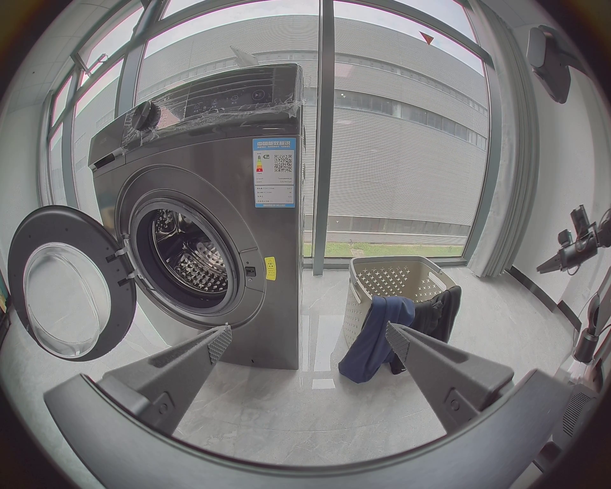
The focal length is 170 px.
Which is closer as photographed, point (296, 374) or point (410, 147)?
point (296, 374)

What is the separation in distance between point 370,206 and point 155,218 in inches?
44.12

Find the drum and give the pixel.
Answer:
[184, 258]

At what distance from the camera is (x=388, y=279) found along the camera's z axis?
675 millimetres

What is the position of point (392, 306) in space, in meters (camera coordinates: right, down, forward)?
(0.226, 0.162, 0.383)

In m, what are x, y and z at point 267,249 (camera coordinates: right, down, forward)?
(-0.070, 0.011, 0.300)

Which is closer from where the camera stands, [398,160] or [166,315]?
[166,315]

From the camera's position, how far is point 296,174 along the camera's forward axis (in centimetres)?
24.4

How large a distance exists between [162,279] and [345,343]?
0.733 m

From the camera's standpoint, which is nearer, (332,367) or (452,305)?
(452,305)

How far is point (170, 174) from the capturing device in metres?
0.243

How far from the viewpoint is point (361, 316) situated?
490 millimetres

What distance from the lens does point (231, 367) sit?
0.515m

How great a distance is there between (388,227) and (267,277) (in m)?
1.073

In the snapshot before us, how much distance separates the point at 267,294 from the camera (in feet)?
1.140

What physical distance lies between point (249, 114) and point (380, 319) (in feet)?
1.701

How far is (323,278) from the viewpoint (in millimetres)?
1081

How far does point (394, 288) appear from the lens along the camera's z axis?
70.0 centimetres
